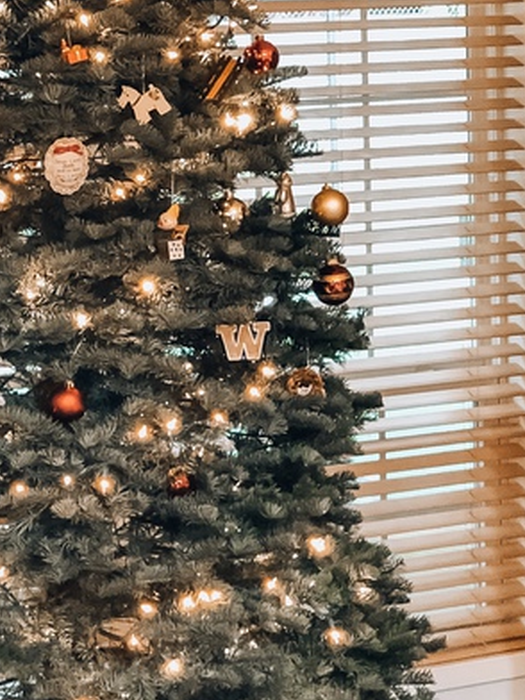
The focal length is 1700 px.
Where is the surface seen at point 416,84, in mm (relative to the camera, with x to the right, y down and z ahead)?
(337, -581, 3751)

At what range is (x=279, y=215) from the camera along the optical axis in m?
2.68

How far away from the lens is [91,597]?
2.63 m

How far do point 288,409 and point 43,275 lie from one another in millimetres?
450

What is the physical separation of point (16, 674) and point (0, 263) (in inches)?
24.0

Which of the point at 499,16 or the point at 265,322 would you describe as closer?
the point at 265,322

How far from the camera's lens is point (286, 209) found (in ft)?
8.83

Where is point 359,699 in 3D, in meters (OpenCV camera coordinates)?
(0.15, 0.55, 2.72)

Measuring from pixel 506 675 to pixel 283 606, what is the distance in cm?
144

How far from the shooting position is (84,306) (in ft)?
8.31

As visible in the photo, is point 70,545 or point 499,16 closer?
point 70,545

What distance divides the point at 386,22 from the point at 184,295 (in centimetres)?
132

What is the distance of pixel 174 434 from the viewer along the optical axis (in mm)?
2552

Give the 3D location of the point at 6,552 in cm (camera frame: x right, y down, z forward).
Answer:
(-38, 30, 251)

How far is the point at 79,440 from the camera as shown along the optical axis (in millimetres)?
2505

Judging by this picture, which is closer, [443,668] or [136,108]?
[136,108]

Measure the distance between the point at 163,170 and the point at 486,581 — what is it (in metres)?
1.69

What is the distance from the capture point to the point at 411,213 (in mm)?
3761

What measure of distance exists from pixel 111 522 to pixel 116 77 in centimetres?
66

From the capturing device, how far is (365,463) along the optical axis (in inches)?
149

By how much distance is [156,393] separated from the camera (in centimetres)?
256
